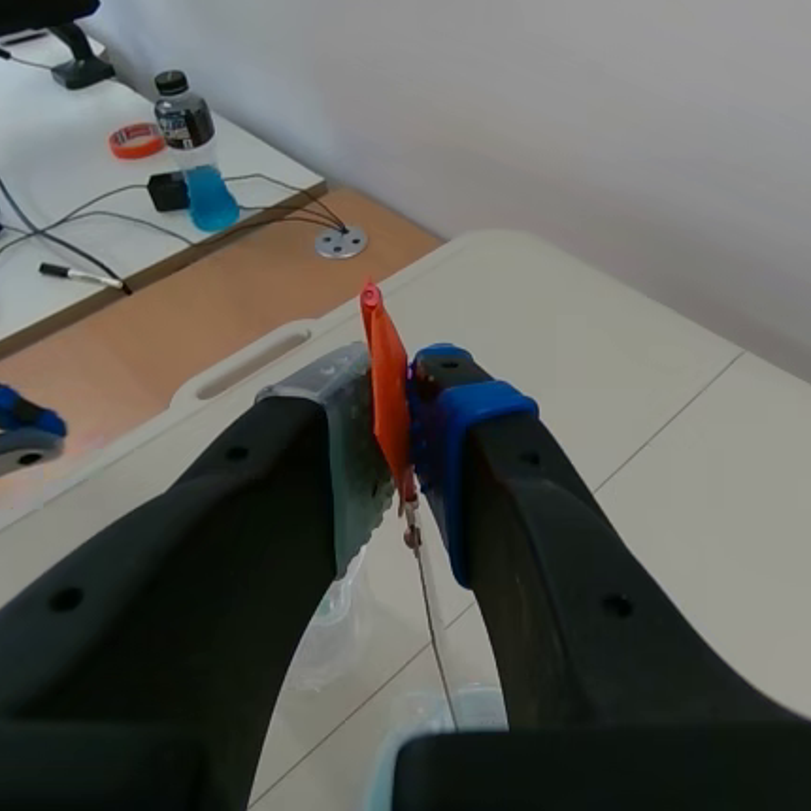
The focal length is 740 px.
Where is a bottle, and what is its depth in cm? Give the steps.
Position in the image: (183, 114)
Edge pixels: (167, 71), (224, 229)
Span in pixels = √((224 − 167)² + (229 − 71)²) = 168 px
True span ≈ 22.9 cm
Depth = focal length × true span / span in pixels = 740 × 22.9 / 168 = 100.9 cm
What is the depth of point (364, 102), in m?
1.016
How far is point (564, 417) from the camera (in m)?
0.538
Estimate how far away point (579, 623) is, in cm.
6.3
